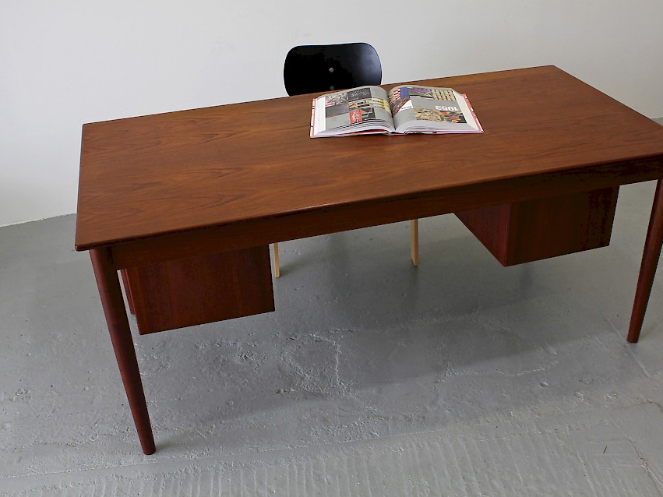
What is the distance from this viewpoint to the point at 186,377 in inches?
87.3

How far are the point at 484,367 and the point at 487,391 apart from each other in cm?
11

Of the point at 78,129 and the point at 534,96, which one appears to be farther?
the point at 78,129

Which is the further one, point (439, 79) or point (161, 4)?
point (161, 4)

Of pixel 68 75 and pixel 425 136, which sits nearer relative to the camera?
pixel 425 136

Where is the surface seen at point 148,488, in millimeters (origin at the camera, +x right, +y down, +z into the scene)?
(-475, 624, 1840)

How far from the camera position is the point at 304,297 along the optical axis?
8.39 ft

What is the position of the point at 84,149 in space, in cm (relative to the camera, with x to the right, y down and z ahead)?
(-72, -29, 207)

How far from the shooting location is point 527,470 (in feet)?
5.94

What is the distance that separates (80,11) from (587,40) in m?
2.44

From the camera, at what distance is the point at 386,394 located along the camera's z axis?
209cm

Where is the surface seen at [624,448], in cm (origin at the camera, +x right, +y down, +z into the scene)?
(77, 53, 185)

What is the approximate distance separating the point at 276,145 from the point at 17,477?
1138mm

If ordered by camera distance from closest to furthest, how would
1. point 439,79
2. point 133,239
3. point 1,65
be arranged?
point 133,239 → point 439,79 → point 1,65

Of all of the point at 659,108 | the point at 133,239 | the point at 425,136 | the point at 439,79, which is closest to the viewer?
the point at 133,239

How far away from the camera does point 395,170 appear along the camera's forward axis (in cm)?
181

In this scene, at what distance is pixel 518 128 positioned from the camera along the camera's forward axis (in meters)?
2.01

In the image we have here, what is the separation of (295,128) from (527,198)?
71cm

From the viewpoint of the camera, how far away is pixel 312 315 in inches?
96.9

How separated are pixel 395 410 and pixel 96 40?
205 cm

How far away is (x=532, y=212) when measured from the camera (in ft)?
6.64

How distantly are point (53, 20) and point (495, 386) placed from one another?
229cm

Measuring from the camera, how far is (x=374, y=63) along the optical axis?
2.61 m
